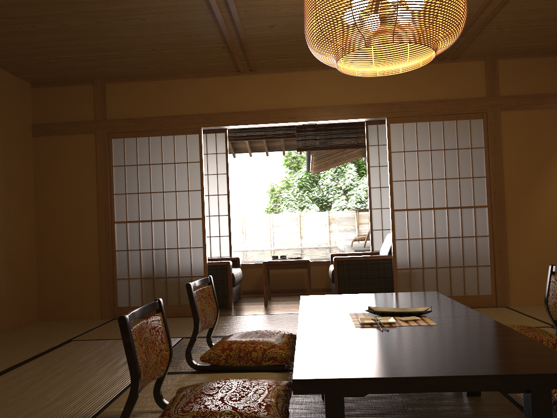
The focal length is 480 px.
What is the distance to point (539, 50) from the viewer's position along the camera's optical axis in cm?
472

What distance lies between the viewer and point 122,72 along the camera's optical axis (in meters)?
4.86

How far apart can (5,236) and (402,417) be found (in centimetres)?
402

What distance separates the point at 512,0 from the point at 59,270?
190 inches

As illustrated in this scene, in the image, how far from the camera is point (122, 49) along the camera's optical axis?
4.26 m

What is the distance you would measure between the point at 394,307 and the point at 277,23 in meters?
2.41

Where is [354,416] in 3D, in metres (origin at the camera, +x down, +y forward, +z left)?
(0.89, 2.18, -0.34)

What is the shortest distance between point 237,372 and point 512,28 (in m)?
3.64

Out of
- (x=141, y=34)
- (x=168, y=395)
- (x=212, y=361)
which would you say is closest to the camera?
(x=168, y=395)

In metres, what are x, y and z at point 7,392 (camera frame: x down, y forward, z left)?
(0.98, 2.73, 1.53)

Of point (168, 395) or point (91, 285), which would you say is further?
point (91, 285)

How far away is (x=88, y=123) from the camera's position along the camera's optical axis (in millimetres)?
5038

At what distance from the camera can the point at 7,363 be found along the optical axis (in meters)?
3.38

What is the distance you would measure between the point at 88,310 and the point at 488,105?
15.0 feet

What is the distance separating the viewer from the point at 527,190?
4.77 metres

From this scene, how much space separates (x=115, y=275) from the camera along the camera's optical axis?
502cm

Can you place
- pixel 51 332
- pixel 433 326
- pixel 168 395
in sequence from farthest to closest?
pixel 51 332 > pixel 168 395 > pixel 433 326

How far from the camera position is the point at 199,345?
12.1 ft

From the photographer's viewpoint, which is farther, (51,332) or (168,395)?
(51,332)

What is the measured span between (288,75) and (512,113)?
228cm

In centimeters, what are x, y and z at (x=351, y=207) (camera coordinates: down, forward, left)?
(-38, 1654, -251)

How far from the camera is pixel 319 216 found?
12642 mm

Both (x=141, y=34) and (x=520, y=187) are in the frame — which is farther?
(x=520, y=187)
